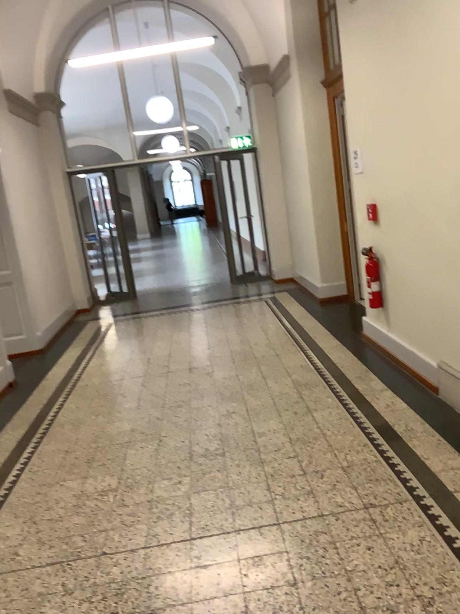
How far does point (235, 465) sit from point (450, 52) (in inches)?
97.4

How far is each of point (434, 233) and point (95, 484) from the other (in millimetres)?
2465

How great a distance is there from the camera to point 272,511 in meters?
2.70

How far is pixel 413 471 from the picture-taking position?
284cm

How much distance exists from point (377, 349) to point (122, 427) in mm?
2210

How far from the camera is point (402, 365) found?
14.2 feet

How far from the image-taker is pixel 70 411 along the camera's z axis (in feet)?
14.5

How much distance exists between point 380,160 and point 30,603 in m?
3.52

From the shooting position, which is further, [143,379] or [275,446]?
[143,379]

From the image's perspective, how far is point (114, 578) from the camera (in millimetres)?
2398

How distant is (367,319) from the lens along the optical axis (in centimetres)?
494

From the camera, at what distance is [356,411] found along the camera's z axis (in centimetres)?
371

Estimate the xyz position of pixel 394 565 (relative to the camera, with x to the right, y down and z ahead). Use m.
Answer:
(0.63, 0.99, 2.22)

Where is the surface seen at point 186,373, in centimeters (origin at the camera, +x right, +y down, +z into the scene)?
(-37, 58, 496)

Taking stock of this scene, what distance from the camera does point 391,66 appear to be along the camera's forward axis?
3713mm

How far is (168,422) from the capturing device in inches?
156

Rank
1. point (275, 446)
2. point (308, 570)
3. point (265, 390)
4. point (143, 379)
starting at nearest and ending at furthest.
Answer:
1. point (308, 570)
2. point (275, 446)
3. point (265, 390)
4. point (143, 379)

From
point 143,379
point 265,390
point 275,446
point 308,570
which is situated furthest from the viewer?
point 143,379

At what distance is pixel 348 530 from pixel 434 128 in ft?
7.26

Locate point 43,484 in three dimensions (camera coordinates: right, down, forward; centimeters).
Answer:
(-106, 101, 331)

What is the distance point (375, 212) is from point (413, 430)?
74.7 inches

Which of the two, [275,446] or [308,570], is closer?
[308,570]

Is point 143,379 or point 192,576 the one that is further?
point 143,379
